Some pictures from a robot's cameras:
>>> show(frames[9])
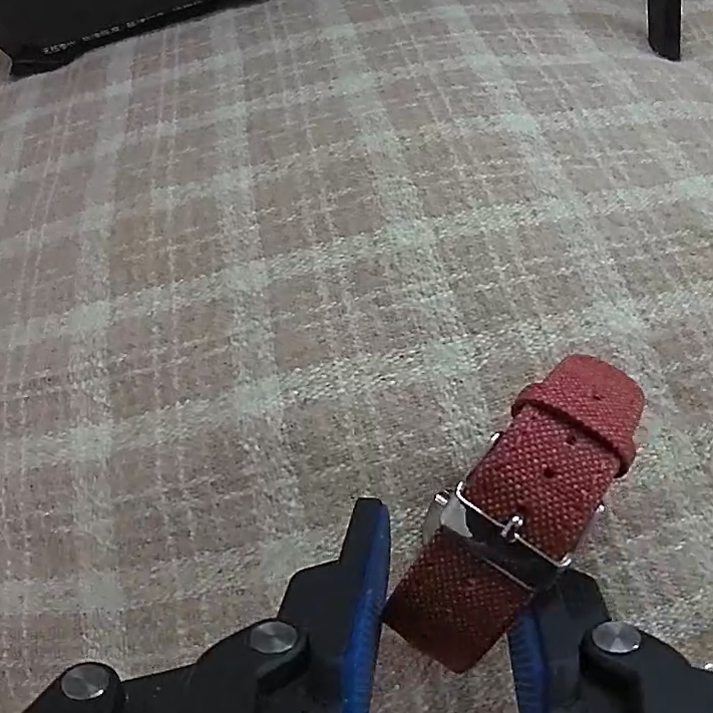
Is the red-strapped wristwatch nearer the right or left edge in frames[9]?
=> Right.
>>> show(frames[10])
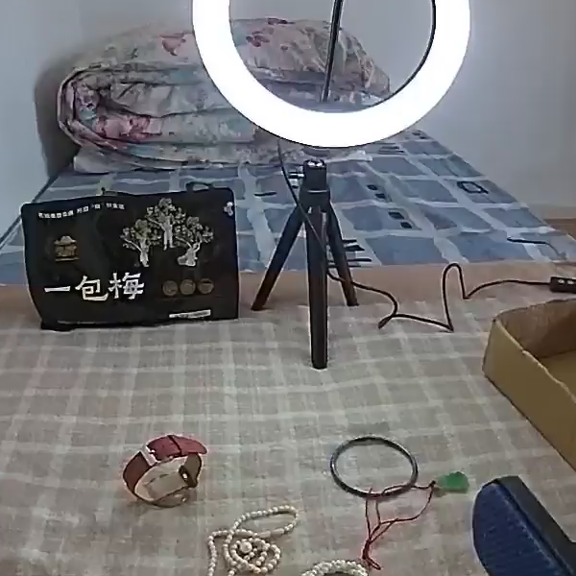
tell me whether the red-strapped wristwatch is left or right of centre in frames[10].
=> Left.
